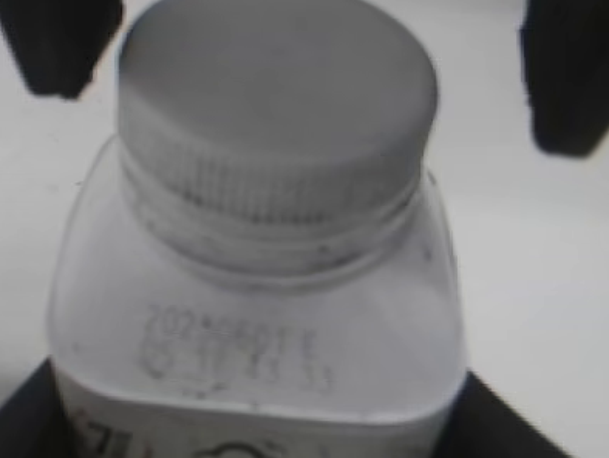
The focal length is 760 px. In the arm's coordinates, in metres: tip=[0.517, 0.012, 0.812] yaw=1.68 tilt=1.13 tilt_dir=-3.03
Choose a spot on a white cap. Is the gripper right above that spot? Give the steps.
White cap: at (277, 84)
Spot straight below the gripper: (249, 405)
Offset right in the picture ≈ 0.003 m
Offset up in the picture ≈ 0.009 m
Picture right, in the arm's axes = (cos(yaw), sin(yaw)) = (cos(1.68), sin(1.68)) = (-0.109, 0.994)
Picture up, in the arm's axes = (-sin(yaw), cos(yaw)) = (-0.994, -0.109)
Move = offset right × picture right + offset up × picture up = 0.003 × (-0.109, 0.994) + 0.009 × (-0.994, -0.109) = (-0.009, 0.002) m
New position = tip + move = (0.517, 0.012) + (-0.009, 0.002) = (0.508, 0.014) m
Length of the move = √((-0.009)² + 0.002²) = 0.009 m
Lined up (within 0.02 m)? 0.009 < 0.02, so yes
